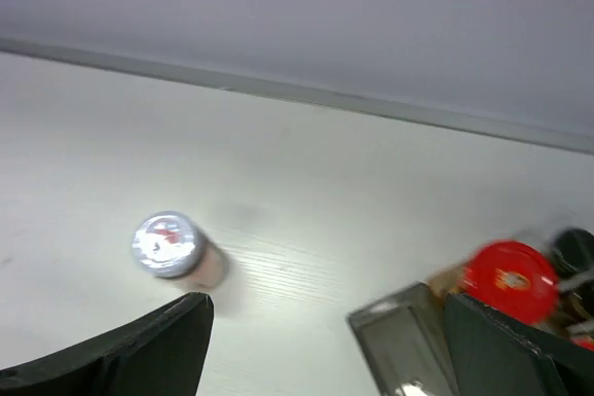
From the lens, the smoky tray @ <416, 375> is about 404 mm away.
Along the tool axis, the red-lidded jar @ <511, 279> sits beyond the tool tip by 92 mm.
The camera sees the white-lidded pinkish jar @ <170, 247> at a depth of 364 mm.
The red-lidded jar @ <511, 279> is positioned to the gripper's right.
